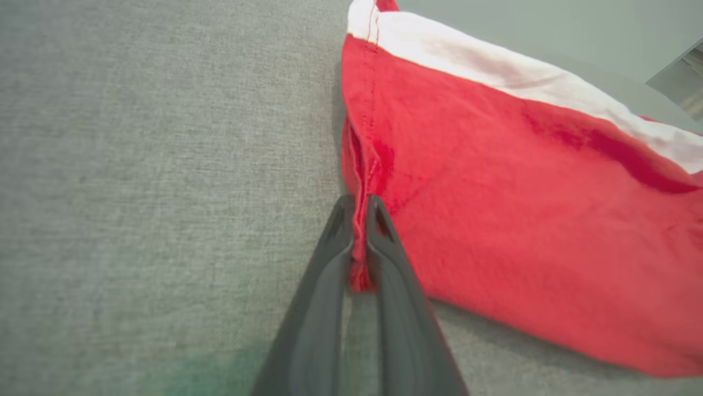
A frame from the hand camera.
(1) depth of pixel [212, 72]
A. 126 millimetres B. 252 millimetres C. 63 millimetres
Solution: A. 126 millimetres
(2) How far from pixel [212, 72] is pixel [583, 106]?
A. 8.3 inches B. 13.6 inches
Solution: A. 8.3 inches
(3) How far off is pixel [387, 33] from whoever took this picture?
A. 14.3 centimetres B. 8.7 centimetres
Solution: A. 14.3 centimetres
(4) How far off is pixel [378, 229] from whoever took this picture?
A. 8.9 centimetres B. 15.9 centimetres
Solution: A. 8.9 centimetres
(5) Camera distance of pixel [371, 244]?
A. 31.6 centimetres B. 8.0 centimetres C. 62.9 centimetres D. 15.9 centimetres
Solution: B. 8.0 centimetres
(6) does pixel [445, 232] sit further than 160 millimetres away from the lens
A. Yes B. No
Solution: B. No
